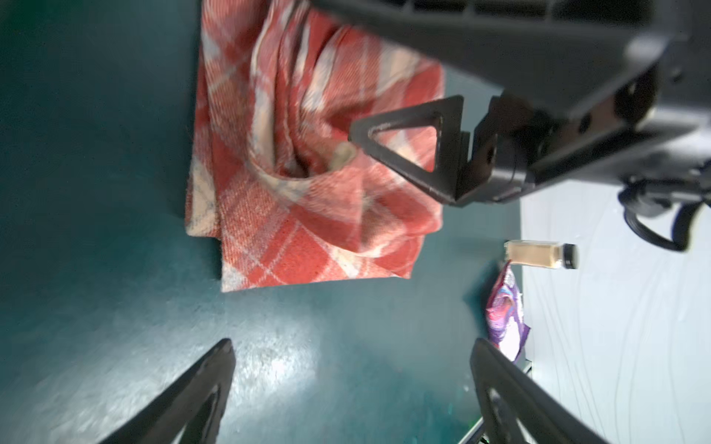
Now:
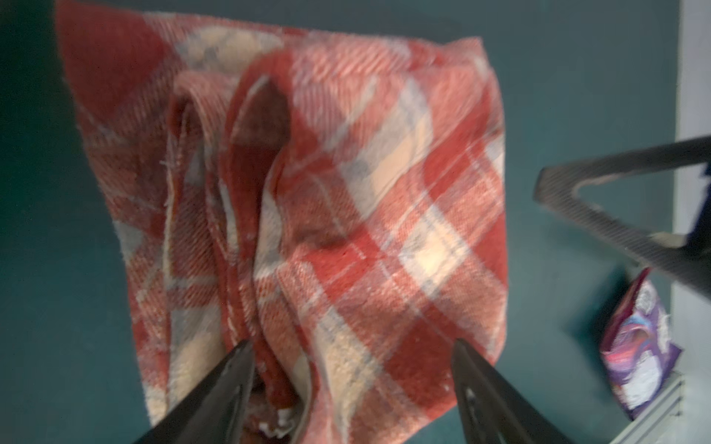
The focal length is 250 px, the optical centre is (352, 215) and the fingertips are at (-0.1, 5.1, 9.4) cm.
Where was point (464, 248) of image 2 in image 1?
[419, 164]
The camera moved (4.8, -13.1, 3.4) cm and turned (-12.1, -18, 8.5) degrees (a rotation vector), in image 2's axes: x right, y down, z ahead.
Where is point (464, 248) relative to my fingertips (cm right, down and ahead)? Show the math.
In image 1: (419, 164)
Lens distortion: small
With the camera's turn undone = (419, 164) rotated by (12.1, 18, -8.5) degrees = (509, 74)
Disparity in y = 74 - 248 = -174 px
Pixels from centre = 74 - 215 = -141 px
Depth = (focal length * move down - pixels from centre * move ahead) / disparity = (250 * (-13.1) - (-141) * 3.4) / (-174) = (-3275 - (-479.4)) / (-174) = -2795.6 / (-174) = 16.1 cm
Right of the camera = (x - centre x) * depth / focal length = (464 - 352) * 16.1 / 250 = 7.2 cm
Down from the camera = (y - centre y) * depth / focal length = (248 - 215) * 16.1 / 250 = 2.1 cm
From the fingertips = (right, down, depth) - fingertips = (7.2, 2.1, 16.1) - (-0.1, 5.1, 9.4) = (7.3, -3.0, 6.7) cm
If I closed now, would that point be between the fingertips? no
